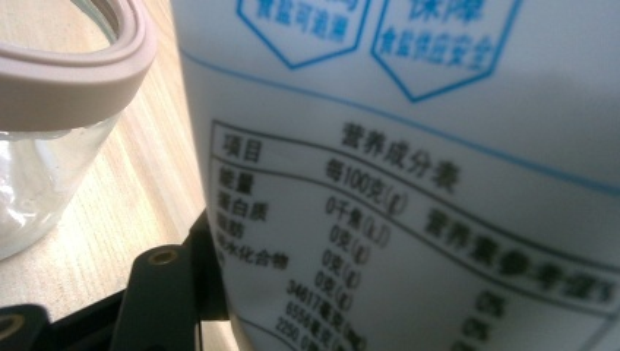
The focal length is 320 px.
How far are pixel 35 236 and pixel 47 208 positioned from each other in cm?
1.8

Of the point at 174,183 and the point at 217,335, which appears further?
the point at 174,183

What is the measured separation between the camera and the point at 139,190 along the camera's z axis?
15.9 centimetres

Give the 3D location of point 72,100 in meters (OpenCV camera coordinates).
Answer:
(-0.051, -0.016, 0.068)

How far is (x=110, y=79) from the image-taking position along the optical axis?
0.071 m

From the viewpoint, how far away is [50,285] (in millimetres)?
114

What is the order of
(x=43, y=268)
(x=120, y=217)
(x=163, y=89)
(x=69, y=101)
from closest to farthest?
(x=69, y=101) < (x=43, y=268) < (x=120, y=217) < (x=163, y=89)

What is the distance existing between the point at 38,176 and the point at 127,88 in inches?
1.48

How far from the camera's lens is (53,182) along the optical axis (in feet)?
0.310

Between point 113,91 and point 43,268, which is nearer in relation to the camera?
point 113,91

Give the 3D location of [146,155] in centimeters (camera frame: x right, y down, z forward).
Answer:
(-8.8, -1.1, 17.2)

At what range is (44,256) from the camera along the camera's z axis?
118 millimetres

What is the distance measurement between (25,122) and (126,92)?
0.022m

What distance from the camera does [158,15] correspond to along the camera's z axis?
10.06 inches

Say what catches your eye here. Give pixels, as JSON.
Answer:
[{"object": "bag", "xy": [408, 182]}]

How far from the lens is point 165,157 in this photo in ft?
0.592

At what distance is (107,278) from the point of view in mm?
128

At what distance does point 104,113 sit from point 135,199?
0.087 m
